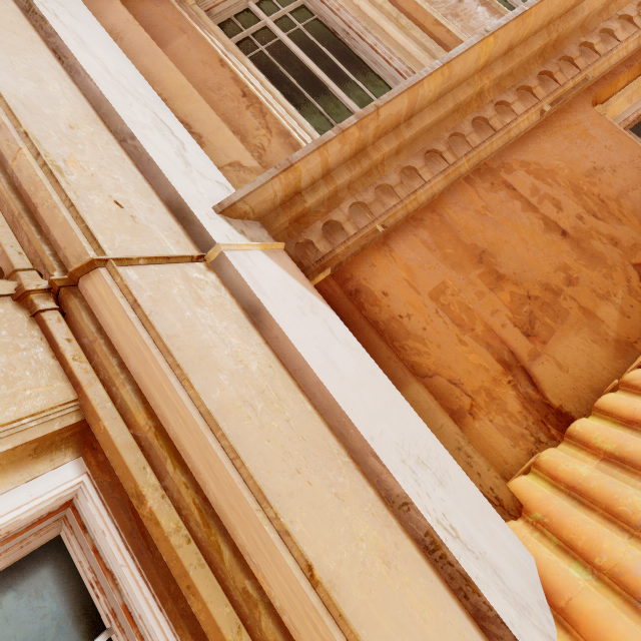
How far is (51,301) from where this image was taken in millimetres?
1164

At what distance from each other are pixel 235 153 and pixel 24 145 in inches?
46.3

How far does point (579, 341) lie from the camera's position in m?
2.22

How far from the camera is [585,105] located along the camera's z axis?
2.70 metres

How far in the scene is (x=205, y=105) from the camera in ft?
7.70

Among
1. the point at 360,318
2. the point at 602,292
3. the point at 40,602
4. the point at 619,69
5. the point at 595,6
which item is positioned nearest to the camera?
the point at 40,602

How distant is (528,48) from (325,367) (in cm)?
290

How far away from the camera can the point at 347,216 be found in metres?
2.29

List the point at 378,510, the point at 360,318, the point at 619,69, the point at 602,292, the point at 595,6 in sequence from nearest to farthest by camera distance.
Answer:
the point at 378,510
the point at 360,318
the point at 602,292
the point at 595,6
the point at 619,69

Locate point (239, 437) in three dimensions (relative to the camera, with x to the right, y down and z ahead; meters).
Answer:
(-0.29, 0.41, 1.14)

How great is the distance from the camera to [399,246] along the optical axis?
94.9 inches

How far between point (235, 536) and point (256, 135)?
8.69 feet

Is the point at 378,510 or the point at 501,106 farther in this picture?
the point at 501,106

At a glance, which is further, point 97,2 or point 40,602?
point 97,2

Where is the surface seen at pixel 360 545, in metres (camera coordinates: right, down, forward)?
(0.14, 0.82, 1.16)

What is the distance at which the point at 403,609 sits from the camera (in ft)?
3.64

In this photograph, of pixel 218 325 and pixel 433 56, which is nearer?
pixel 218 325

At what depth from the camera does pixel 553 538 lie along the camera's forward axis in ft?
5.42

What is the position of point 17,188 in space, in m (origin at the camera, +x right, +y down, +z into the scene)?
(-1.27, -0.55, 1.34)

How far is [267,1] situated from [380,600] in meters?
5.12

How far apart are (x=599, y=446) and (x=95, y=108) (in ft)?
11.7

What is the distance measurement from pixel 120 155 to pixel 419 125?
76.2 inches

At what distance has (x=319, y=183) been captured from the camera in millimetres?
2152
